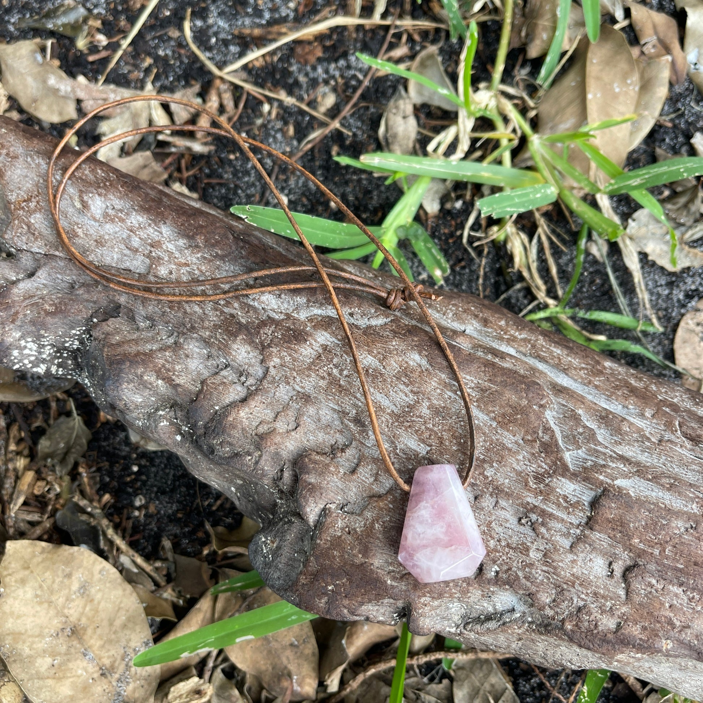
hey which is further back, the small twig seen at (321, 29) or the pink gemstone the small twig
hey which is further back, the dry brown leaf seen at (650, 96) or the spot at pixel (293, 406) the dry brown leaf seen at (650, 96)
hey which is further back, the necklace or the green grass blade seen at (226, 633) the green grass blade
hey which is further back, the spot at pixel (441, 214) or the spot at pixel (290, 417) the spot at pixel (441, 214)
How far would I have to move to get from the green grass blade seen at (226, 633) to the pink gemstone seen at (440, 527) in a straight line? Approximately 8.8 centimetres.
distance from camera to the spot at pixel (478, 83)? 32.4 centimetres, roughly.
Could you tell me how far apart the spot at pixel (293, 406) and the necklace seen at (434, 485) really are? I'd say 4.5 centimetres.
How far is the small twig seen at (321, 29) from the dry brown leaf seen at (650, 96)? ~12.2 centimetres
